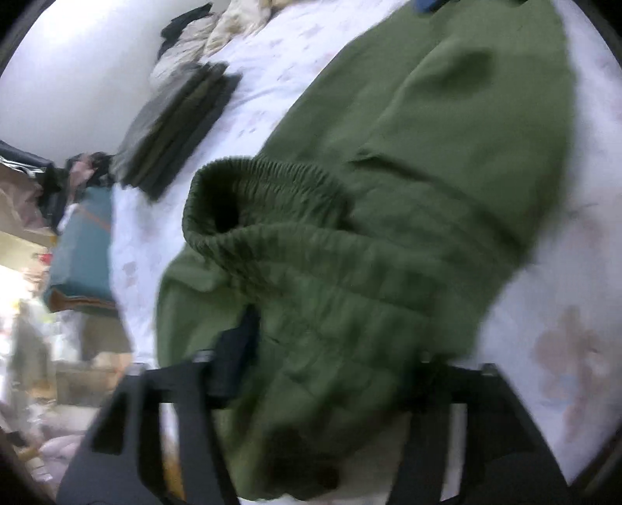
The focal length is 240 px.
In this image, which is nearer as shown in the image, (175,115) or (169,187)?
(175,115)

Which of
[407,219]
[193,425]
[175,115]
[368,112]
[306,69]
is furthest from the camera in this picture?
[175,115]

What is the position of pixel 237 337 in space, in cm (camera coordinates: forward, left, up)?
(8.7, 2.9, -3.5)

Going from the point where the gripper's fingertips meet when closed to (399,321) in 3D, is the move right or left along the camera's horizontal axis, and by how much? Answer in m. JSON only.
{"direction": "right", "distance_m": 0.044}

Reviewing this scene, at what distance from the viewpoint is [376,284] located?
0.384 feet

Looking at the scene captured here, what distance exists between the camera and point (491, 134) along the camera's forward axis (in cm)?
10.8

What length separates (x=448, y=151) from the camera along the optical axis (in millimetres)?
124

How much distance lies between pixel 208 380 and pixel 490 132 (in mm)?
197

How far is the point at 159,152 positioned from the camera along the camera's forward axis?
13.68 inches

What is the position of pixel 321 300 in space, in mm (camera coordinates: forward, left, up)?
(117, -5, -25)

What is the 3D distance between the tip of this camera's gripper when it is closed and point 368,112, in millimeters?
152

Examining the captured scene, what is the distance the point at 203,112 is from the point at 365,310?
17.32 inches

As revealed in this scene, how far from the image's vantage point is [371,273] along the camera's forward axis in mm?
117

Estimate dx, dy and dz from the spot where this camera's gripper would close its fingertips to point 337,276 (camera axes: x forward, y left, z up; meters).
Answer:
(-0.012, -0.013, 0.022)

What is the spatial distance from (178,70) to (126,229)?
15.21 inches

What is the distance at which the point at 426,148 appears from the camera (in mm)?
134

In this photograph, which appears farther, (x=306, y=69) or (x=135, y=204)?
(x=135, y=204)

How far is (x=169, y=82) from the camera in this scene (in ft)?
1.092

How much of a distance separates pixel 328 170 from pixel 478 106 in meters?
0.125

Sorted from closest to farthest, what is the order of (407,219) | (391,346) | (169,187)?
1. (391,346)
2. (407,219)
3. (169,187)

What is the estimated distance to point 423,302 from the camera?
114 mm

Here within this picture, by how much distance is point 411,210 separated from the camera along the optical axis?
131 mm

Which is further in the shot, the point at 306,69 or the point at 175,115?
the point at 175,115

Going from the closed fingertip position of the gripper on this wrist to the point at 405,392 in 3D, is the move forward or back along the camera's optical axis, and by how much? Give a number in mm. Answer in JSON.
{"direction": "back", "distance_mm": 62}

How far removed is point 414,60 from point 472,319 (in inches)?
8.17

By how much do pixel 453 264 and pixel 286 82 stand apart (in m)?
0.314

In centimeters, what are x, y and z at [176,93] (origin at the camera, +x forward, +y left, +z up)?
(30.9, 24.0, 27.8)
